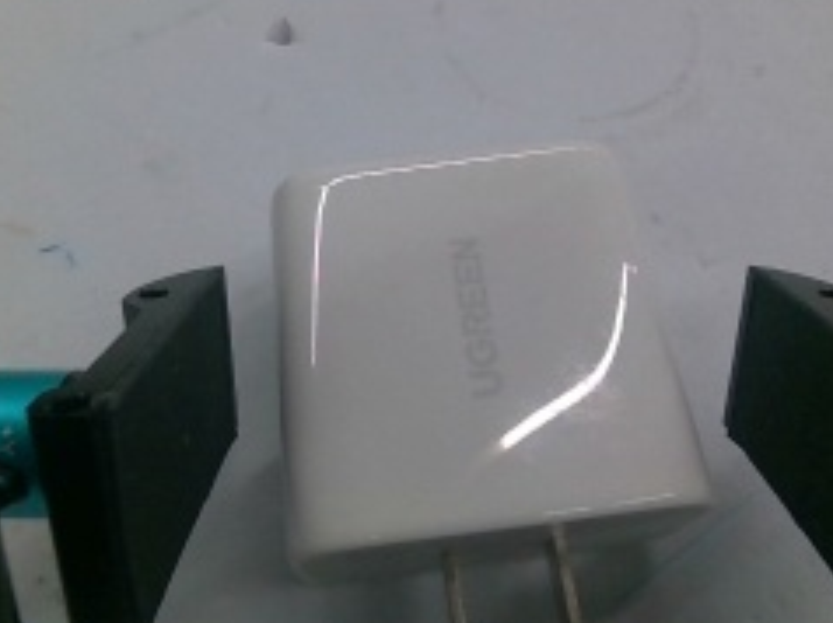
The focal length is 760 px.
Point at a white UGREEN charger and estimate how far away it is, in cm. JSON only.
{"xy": [491, 442], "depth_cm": 8.3}
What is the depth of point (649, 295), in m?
0.091
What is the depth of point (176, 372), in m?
0.082
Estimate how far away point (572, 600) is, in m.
0.085
